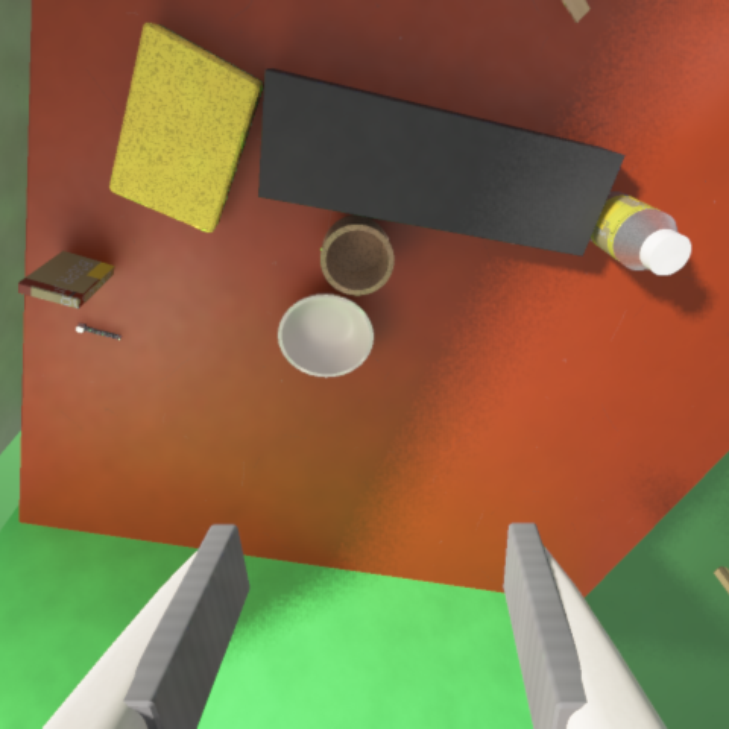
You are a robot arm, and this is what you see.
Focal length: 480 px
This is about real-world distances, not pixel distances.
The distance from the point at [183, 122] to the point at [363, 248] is 16 cm.
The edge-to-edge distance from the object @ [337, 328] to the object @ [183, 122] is 8 cm.
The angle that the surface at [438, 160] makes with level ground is 0 degrees.
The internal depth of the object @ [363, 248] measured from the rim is 3 cm.
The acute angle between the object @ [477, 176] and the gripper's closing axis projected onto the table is 14 degrees.
